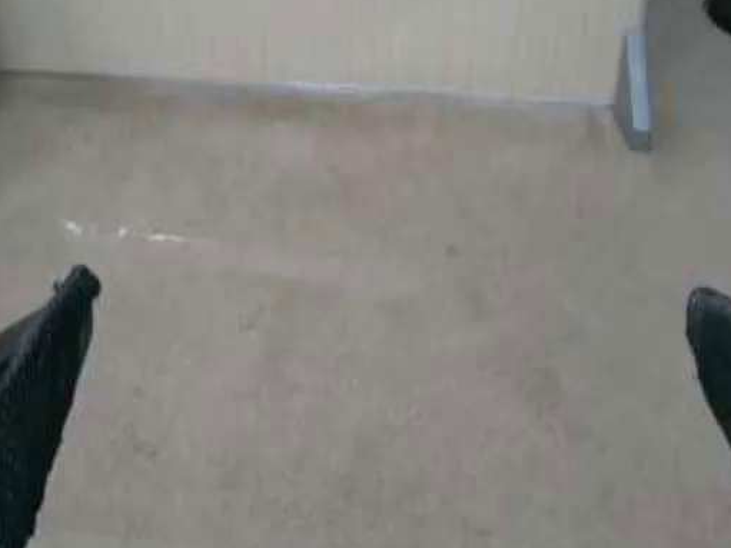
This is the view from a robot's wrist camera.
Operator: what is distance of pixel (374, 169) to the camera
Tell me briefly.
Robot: Maybe 107.4 centimetres.
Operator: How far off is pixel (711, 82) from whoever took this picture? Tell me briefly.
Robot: Roughly 134.5 centimetres from the viewpoint.
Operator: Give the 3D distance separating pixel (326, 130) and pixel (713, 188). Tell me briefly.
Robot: It's about 59.2 centimetres.
